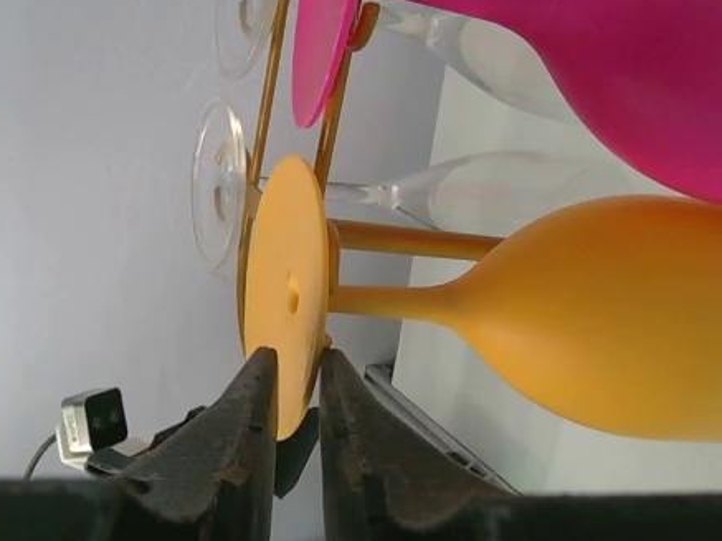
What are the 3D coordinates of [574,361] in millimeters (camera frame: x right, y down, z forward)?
(59, 26, 186)

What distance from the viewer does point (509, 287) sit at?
7.35 inches

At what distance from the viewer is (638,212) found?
0.197m

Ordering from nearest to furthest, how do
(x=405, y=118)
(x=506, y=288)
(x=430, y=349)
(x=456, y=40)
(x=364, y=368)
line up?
1. (x=506, y=288)
2. (x=456, y=40)
3. (x=430, y=349)
4. (x=405, y=118)
5. (x=364, y=368)

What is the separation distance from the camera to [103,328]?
2.344 ft

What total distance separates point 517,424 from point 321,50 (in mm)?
508

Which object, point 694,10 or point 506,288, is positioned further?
point 506,288

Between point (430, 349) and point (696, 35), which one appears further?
point (430, 349)

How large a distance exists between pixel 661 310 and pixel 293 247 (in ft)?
0.335

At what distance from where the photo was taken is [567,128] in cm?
56.6

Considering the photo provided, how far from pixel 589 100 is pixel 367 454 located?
12.0 centimetres

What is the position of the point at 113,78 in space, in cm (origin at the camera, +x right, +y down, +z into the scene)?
(-25.8, -20.0, 65.5)

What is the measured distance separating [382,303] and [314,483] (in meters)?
0.779

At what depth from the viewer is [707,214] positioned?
0.195m

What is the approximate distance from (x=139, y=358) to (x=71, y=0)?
0.392 metres

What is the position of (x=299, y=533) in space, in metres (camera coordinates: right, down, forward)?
(-0.086, 0.369, 0.891)

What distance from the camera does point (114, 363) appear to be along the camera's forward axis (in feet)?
2.395

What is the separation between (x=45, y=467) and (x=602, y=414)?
2.338 feet

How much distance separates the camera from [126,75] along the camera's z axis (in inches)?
25.99

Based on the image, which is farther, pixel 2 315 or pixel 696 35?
pixel 2 315

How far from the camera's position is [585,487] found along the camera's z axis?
1.715 ft

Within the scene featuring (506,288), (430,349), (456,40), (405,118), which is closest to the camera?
(506,288)

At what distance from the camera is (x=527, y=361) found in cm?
18.9
